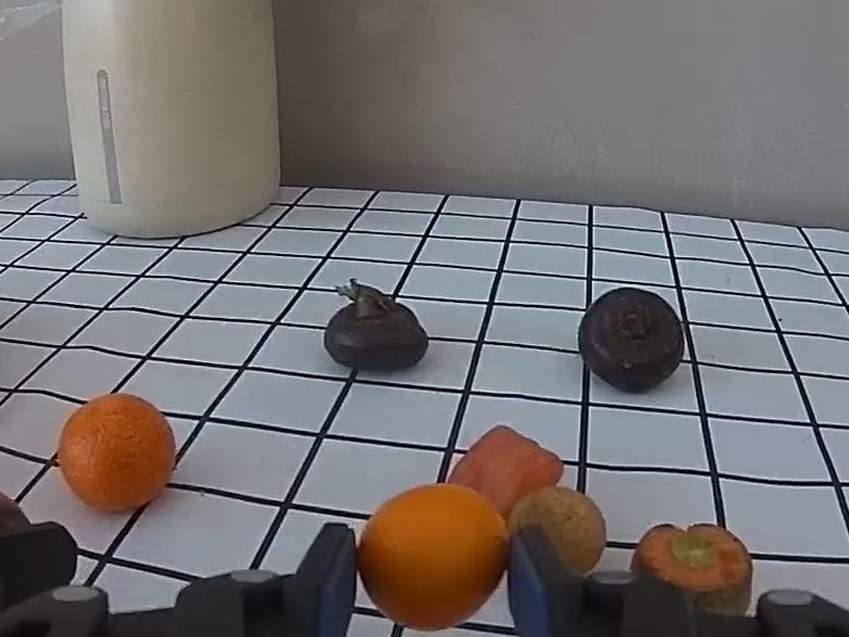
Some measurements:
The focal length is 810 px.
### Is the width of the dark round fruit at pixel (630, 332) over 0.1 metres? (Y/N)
N

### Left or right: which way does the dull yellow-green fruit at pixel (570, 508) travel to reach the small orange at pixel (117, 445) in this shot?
left

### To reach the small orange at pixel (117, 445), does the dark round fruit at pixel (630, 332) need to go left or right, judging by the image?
left

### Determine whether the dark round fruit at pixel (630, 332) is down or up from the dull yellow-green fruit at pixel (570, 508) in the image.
up

